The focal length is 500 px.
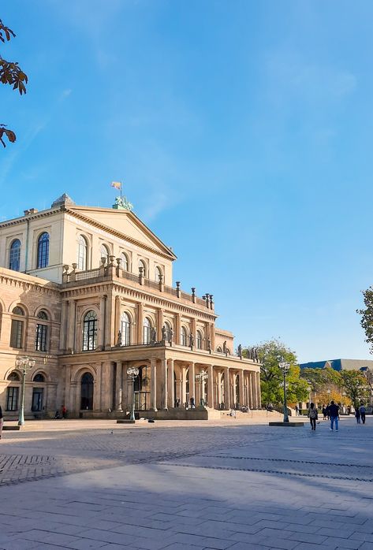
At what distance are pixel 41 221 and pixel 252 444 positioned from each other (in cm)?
4118

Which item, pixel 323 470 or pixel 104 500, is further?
pixel 323 470

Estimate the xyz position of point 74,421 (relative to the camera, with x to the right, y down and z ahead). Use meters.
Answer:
(-9.25, 12.09, 41.38)

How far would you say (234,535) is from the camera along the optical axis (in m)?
5.83

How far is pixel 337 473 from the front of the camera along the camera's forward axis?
10.9 meters

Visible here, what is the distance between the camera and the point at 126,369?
161 feet

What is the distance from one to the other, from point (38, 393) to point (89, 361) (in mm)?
5580

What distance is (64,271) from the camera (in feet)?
171

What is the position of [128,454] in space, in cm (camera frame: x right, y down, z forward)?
(-173, 540, 1508)

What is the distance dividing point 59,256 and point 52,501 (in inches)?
1805

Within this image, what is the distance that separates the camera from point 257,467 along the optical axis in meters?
11.6

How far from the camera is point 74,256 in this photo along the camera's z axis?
53531 millimetres

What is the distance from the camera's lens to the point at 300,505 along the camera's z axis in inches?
292

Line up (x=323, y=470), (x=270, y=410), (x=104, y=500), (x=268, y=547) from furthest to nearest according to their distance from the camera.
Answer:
(x=270, y=410) → (x=323, y=470) → (x=104, y=500) → (x=268, y=547)

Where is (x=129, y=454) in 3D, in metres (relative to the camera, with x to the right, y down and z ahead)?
(-1.71, 5.40, 15.08)

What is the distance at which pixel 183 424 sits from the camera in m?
36.1

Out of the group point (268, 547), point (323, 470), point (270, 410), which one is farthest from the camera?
point (270, 410)

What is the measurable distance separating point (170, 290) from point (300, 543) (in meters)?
55.2

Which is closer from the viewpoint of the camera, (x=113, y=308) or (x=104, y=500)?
(x=104, y=500)

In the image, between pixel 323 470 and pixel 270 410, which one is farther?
pixel 270 410

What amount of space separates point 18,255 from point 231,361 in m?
27.5

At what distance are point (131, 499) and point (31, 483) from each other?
2.78 metres

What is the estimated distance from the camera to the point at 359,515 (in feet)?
22.2
